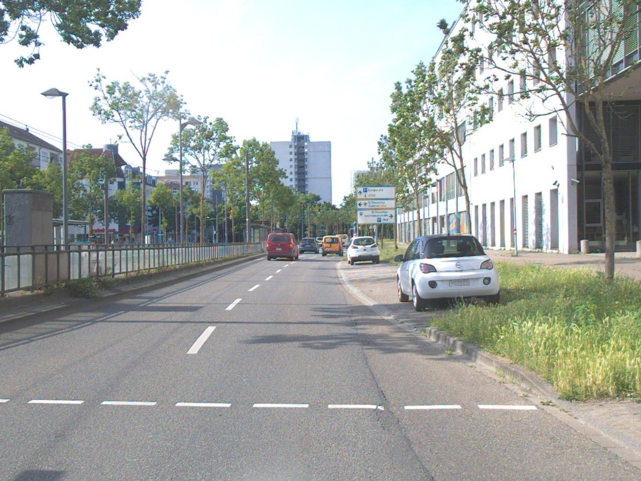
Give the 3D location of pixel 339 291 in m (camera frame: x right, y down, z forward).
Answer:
(0.54, 1.37, 20.24)

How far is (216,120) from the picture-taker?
37.5 metres

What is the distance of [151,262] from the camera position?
24836mm

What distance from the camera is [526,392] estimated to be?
7.11m

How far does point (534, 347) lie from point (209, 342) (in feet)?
15.7

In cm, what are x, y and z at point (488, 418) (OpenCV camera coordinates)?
(143, 144, 620)

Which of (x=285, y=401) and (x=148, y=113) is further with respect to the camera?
(x=148, y=113)

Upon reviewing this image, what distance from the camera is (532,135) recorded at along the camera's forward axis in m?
40.4

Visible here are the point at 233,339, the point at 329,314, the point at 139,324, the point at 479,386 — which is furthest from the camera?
the point at 329,314

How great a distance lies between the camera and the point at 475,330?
31.6 ft

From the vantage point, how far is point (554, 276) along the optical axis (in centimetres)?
1724

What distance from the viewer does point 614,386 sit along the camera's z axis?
6.72 m

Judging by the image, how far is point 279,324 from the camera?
41.5 ft

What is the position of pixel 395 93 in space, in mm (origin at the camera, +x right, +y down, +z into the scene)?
(2720, -5119, 26409)

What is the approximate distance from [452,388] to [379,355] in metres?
2.21

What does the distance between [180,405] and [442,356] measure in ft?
12.4

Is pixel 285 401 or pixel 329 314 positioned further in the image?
pixel 329 314

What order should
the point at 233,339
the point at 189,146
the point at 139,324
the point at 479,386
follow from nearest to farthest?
the point at 479,386, the point at 233,339, the point at 139,324, the point at 189,146

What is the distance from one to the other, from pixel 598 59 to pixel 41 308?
11.4 m

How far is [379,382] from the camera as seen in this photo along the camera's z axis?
7.68m

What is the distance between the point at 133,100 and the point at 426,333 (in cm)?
2009

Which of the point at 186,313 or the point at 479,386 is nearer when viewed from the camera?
the point at 479,386

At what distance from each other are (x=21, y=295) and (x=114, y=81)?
12745 mm
